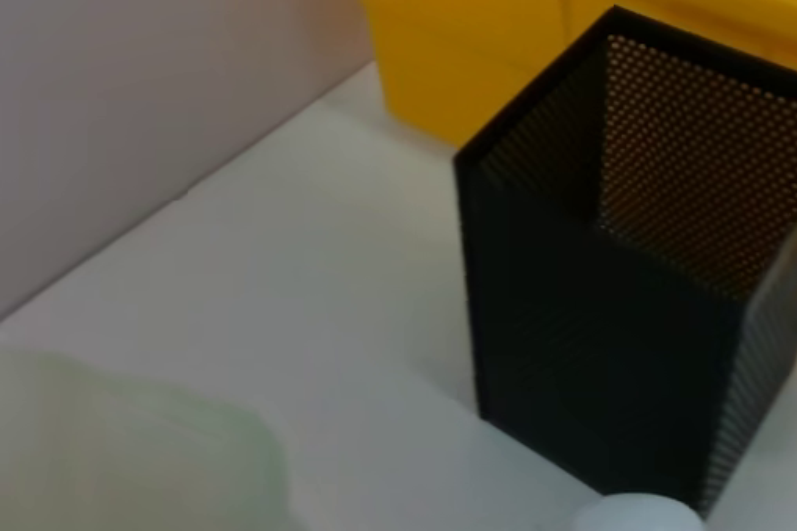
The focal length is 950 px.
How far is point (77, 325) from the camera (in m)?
0.337
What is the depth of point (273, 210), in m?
0.371
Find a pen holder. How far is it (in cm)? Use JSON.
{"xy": [661, 271], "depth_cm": 20.1}
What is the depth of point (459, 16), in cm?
32.7
